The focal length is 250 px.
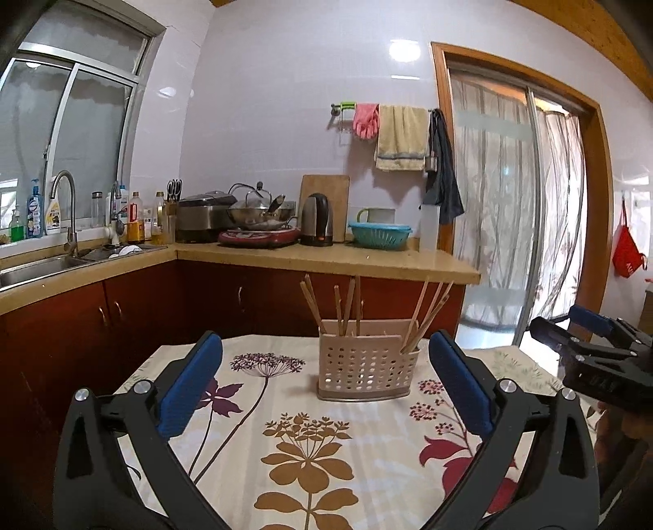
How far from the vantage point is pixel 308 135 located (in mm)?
1257

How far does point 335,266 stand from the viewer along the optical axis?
76.5 centimetres

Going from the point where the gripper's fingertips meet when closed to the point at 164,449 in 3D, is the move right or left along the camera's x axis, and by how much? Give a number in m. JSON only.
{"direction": "left", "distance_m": 0.043}

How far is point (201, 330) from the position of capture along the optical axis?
37.24 inches

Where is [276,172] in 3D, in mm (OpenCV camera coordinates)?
(-278, -510, 1327)

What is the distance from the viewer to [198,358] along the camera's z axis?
0.09 metres

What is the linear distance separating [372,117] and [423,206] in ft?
1.69

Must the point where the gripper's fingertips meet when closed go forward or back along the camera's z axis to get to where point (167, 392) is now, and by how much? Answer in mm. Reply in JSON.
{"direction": "back", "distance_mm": 64}

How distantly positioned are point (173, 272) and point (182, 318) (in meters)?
0.21

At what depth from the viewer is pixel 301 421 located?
0.36m

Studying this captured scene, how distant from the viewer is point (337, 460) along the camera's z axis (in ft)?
0.92

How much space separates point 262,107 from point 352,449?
5.309ft

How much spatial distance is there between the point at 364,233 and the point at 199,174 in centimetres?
115.5

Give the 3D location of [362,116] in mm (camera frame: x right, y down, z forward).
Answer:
(175, -715, 1072)

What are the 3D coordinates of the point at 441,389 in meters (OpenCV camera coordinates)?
(0.237, 0.261, 0.432)

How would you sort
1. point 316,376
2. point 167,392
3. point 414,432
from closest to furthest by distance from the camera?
point 167,392, point 414,432, point 316,376

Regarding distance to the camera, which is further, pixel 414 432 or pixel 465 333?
pixel 465 333

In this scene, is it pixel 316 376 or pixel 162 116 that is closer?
pixel 316 376

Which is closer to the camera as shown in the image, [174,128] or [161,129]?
[161,129]

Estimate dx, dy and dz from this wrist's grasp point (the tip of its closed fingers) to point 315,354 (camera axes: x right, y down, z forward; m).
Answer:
(-0.027, 0.190, 0.464)

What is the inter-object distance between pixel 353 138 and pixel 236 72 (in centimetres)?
98.1

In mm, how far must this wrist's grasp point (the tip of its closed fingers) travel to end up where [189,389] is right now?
76

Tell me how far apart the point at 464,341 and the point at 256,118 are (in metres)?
1.97

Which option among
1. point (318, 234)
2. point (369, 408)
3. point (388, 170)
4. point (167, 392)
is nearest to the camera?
point (167, 392)

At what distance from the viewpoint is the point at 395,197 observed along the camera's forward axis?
122.9 centimetres

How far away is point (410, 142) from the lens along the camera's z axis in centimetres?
108.0

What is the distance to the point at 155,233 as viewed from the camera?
1.02 meters
